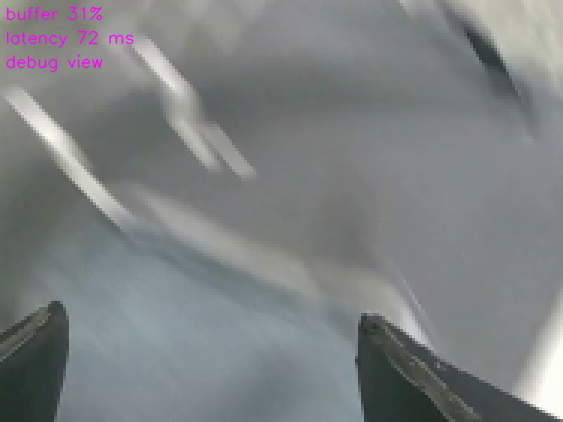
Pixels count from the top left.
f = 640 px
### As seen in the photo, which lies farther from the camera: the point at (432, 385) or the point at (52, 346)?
Looks like the point at (52, 346).

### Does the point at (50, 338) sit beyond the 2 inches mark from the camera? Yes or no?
yes

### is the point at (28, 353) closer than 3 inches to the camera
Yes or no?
no

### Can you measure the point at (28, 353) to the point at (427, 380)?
~2.9 inches

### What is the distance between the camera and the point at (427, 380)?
4.0 inches, roughly.

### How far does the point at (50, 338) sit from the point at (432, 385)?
About 3.1 inches, straight-line.

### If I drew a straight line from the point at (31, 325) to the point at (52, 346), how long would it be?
Close to 0.3 inches.

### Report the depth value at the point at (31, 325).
The depth is 5.0 inches.

